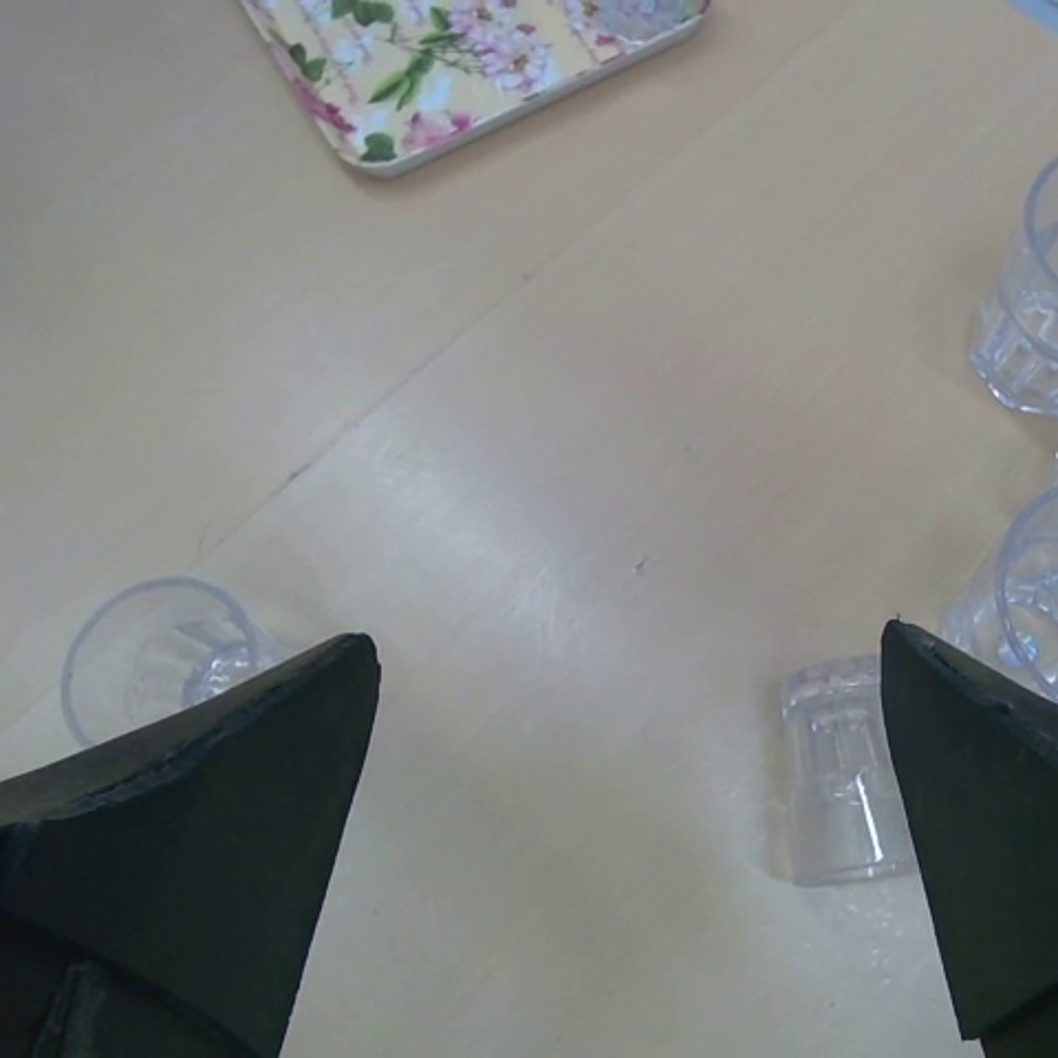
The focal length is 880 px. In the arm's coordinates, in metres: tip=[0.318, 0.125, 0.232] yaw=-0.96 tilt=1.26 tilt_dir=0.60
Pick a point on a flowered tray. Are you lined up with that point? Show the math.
Flowered tray: pixel (400, 82)
Where the gripper would land if it went straight down: (637, 782)
Offset right in the image ≈ -0.121 m
Offset up in the image ≈ 0.346 m
Image right, in the arm's axes = (cos(yaw), sin(yaw)) = (cos(-0.96), sin(-0.96)) = (0.574, -0.819)
Image up, in the arm's axes = (-sin(yaw), cos(yaw)) = (0.819, 0.574)
Move = offset right × image right + offset up × image up = -0.121 × (0.574, -0.819) + 0.346 × (0.819, 0.574) = (0.214, 0.298) m
Goal = tip + move = (0.318, 0.125) + (0.214, 0.298) = (0.532, 0.423) m
Length of the move = √(0.214² + 0.298²) = 0.367 m
Lined up (within 0.02 m)? 0.367 ≥ 0.02, so no
